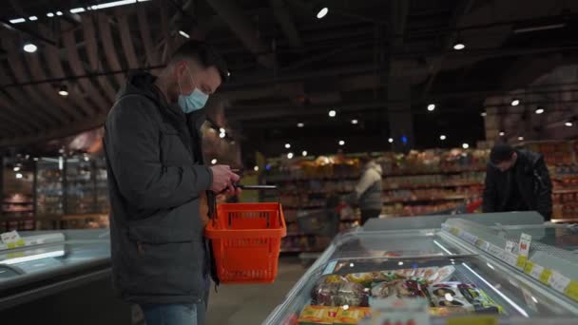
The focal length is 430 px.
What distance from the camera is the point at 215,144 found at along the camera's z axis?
10.4 m

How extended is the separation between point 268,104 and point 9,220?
7.96 m

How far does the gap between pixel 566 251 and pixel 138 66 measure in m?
7.37

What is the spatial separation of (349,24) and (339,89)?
90.8 inches

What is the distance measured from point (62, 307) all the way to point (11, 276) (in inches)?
18.4

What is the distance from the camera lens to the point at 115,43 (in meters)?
8.74

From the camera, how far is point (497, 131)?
12617 millimetres

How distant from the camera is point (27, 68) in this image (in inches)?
353

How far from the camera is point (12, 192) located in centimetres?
1408

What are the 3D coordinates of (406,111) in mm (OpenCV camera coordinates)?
(3299, -1429, 12102)

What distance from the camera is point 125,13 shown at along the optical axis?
6.67 m

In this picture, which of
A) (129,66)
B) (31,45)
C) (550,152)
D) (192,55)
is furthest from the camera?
(550,152)

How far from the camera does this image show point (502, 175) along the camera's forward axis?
163 inches

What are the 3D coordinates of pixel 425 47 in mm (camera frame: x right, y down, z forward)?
(2851, -2394, 9000)

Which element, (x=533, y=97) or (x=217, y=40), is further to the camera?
(x=533, y=97)

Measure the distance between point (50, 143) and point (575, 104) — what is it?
14.5 meters

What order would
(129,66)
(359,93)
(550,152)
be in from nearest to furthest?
1. (129,66)
2. (550,152)
3. (359,93)

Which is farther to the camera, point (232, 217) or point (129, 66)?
point (129, 66)

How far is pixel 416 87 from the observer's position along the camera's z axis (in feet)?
45.4

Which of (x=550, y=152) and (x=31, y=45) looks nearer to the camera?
(x=31, y=45)

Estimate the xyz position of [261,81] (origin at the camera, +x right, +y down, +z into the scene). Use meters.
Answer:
(-0.58, -1.73, 9.19)

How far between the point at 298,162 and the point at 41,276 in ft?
26.0

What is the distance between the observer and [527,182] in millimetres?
3998
